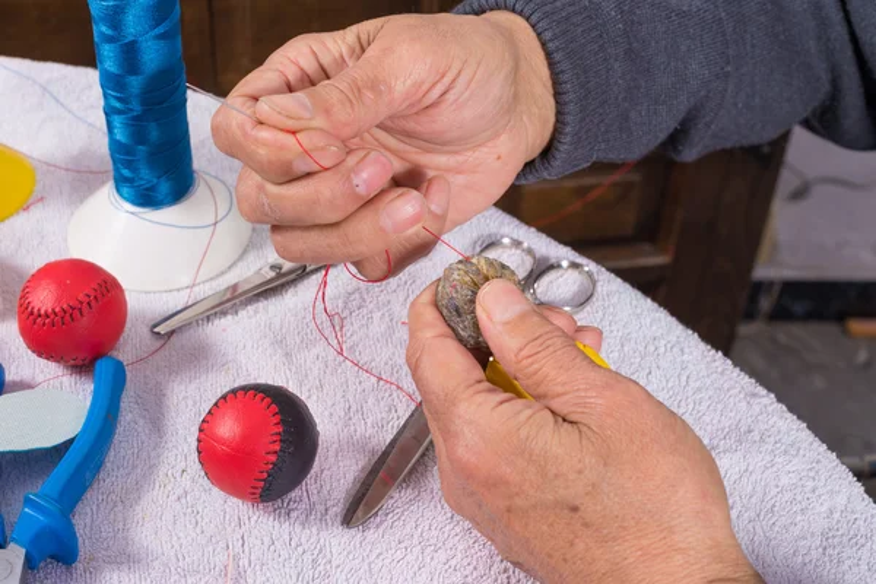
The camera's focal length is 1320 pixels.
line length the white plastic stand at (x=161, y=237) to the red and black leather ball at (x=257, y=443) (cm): 16
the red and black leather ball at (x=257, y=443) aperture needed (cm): 5
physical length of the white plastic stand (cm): 9
